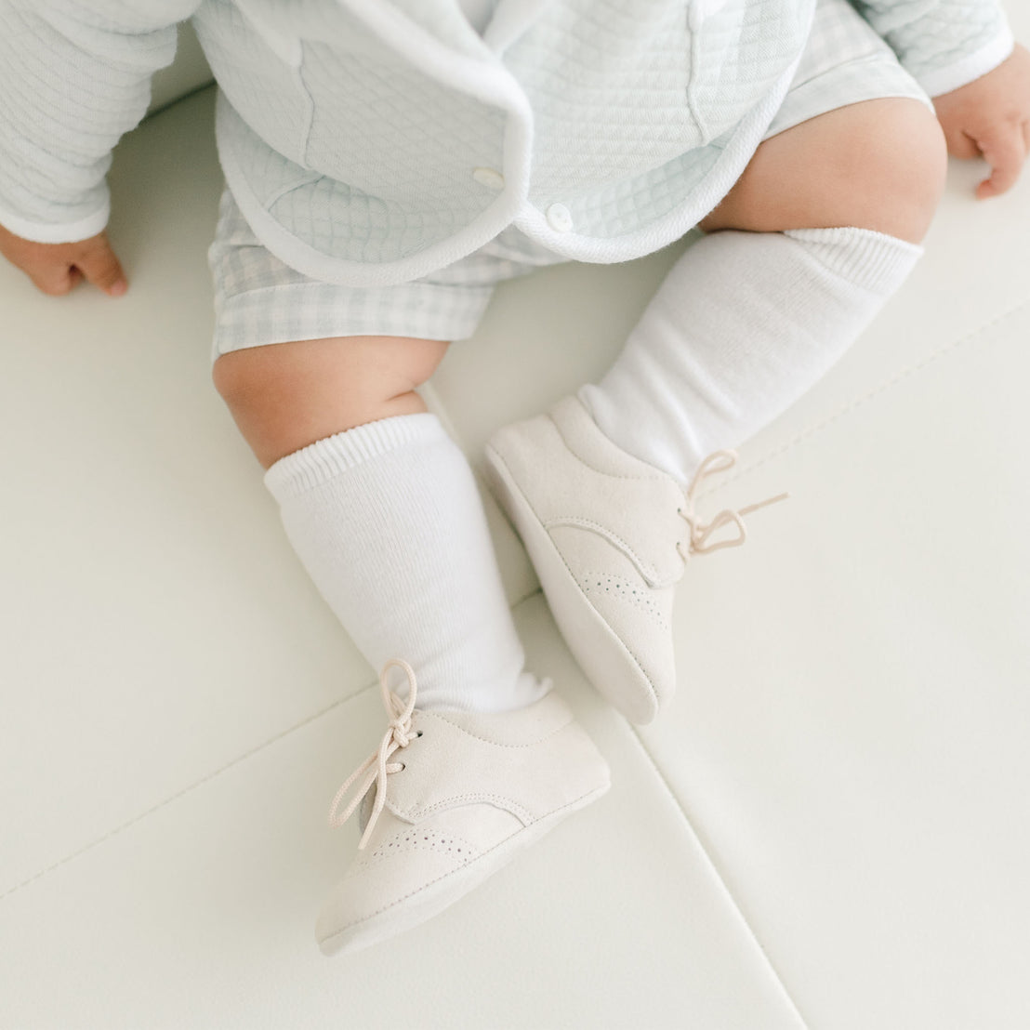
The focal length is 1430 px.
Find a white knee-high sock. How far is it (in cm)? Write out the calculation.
Position in the image: (743, 339)
Edge pixels: (607, 435), (894, 237)
Size in the image = √((894 − 607)² + (435 − 237)²) = 349 px
Actual size ≈ 12.3 cm
Distance from the camera = focal length × actual size ÷ size in the image = 1430 × 12.3 ÷ 349 = 50.4 cm
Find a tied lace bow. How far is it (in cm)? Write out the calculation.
Position in the image: (380, 755)
Edge pixels: (358, 846), (411, 668)
Size in the image = √((411 − 358)² + (846 − 668)²) = 186 px
Actual size ≈ 6.2 cm
Distance from the camera = focal length × actual size ÷ size in the image = 1430 × 6.2 ÷ 186 = 47.7 cm
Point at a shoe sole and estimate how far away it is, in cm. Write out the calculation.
Position in the image: (446, 886)
Edge pixels: (324, 954), (609, 785)
Size in the image = √((609 − 324)² + (954 − 785)²) = 331 px
Actual size ≈ 10.7 cm
Distance from the camera = focal length × actual size ÷ size in the image = 1430 × 10.7 ÷ 331 = 46.2 cm
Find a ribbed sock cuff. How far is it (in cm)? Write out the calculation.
Position in the image: (349, 452)
Edge pixels: (265, 483), (438, 419)
Size in the image = √((438 − 265)² + (483 − 419)²) = 184 px
Actual size ≈ 6.2 cm
Distance from the camera = focal length × actual size ÷ size in the image = 1430 × 6.2 ÷ 184 = 48.2 cm
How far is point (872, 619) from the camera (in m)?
0.51
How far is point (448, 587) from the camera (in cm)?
48.3
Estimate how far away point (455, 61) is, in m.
0.39
